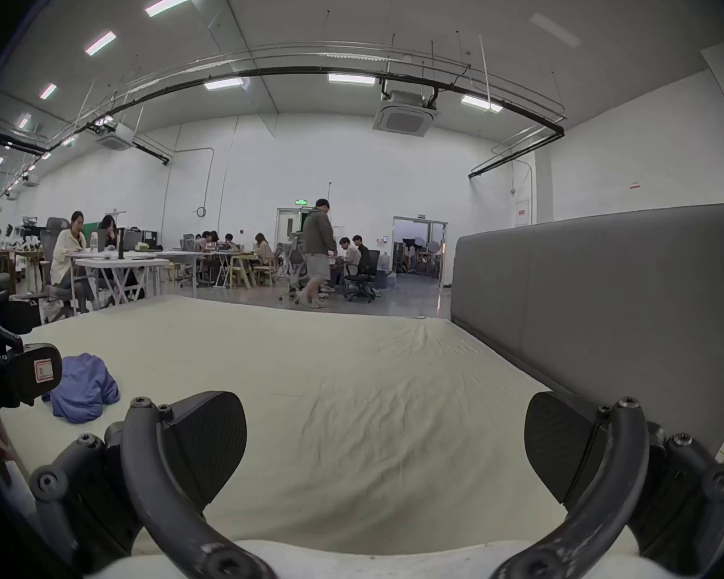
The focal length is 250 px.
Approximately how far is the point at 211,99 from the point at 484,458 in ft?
29.274

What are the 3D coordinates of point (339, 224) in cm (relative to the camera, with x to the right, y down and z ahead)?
(-66.9, -184.6, 695.8)

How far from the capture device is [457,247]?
4.442 ft

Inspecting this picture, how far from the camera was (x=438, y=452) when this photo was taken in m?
0.390

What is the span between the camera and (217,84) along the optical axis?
165.87 inches

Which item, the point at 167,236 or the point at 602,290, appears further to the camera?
the point at 167,236

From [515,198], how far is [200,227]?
10222 millimetres

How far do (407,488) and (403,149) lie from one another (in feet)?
26.085

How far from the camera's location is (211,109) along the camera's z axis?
18.197 ft

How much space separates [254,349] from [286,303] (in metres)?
3.221

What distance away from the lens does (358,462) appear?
1.211 ft

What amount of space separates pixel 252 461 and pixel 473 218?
8126 millimetres

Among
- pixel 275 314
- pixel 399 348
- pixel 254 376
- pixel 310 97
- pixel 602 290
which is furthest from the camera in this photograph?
pixel 310 97

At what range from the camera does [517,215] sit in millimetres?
6774

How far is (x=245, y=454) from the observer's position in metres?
0.349

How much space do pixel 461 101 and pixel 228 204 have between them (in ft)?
23.769

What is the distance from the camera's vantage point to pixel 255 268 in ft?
16.975

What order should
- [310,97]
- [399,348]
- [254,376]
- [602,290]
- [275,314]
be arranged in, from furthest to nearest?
[310,97], [275,314], [399,348], [254,376], [602,290]

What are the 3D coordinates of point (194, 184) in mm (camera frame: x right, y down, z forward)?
(-5510, -3261, 6431)

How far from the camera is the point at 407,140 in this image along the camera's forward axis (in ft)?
21.861

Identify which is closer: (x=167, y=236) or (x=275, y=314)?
(x=275, y=314)

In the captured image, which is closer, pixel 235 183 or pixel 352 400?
pixel 352 400

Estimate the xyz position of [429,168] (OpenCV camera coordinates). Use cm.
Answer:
(204.0, -371.5, 682.6)
